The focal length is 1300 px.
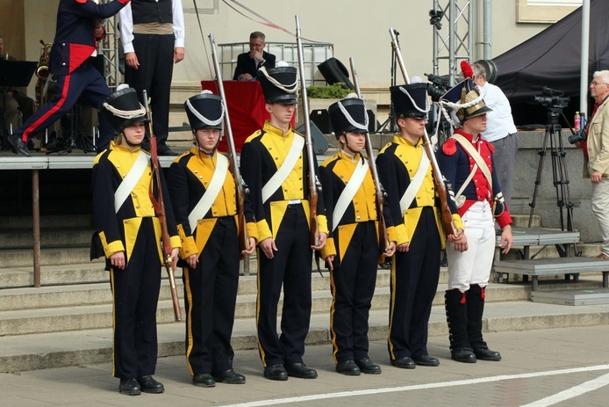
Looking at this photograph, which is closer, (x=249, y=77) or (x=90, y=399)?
(x=90, y=399)

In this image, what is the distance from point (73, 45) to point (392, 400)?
510cm

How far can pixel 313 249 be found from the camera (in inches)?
353

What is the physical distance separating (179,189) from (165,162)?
10.3 feet

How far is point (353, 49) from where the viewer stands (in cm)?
2138

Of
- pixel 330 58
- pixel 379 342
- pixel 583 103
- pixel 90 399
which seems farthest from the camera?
pixel 330 58

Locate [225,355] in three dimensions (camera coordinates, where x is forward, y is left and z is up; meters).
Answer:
(8.72, 0.53, -1.02)

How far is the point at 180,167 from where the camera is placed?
8637 millimetres

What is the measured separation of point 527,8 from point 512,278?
34.0 ft

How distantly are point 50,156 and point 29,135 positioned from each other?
1.10 feet

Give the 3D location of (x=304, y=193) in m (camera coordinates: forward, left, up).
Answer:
(8.92, 0.00, 0.07)

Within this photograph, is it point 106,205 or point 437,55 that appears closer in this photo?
point 106,205

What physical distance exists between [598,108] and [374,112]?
6016 millimetres

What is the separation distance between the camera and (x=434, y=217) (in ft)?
30.9

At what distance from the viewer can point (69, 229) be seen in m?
12.5

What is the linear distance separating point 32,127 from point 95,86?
2.19ft

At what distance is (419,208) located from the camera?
9371 mm

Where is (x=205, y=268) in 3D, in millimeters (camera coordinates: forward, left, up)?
(8629, 657, -432)

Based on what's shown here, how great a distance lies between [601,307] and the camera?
1221 centimetres

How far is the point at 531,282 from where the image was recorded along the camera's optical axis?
13.0m

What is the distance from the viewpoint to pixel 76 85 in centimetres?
1156

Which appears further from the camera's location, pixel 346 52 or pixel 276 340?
pixel 346 52

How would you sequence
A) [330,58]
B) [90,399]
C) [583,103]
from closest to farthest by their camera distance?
1. [90,399]
2. [583,103]
3. [330,58]
